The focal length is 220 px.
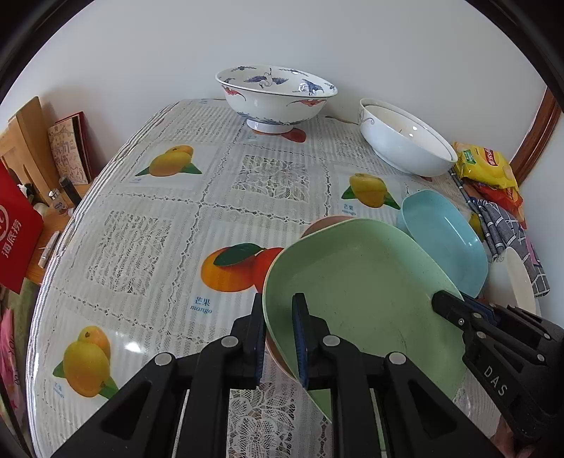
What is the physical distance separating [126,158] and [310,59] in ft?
1.174

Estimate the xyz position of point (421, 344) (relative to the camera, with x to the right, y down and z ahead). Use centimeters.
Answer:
(10.9, 7.6, 12.6)

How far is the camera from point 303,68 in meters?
0.307

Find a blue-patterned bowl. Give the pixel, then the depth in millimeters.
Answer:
(275, 95), 207 millimeters

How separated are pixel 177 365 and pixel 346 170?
274 millimetres

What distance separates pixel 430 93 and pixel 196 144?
486 millimetres

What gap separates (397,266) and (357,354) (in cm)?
12.0

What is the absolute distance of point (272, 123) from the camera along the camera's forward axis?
26.2 centimetres

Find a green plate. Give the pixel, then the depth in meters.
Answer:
[356,282], 0.153 meters

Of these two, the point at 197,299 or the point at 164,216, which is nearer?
the point at 197,299

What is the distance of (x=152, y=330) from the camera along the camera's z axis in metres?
0.133

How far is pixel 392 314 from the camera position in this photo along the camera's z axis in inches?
5.66

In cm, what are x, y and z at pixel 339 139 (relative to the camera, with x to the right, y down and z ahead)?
(10.0, -17.5, 31.9)

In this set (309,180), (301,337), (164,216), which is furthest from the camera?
(309,180)

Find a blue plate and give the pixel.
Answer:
(444, 240)

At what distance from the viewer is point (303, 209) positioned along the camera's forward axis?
215 millimetres

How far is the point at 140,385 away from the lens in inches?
1.97

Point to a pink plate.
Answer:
(324, 223)

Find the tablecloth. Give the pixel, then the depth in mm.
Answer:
[141, 240], 171 mm

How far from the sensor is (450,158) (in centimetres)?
26.4

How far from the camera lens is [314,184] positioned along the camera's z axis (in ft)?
0.780

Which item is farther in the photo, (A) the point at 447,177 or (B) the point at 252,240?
(A) the point at 447,177
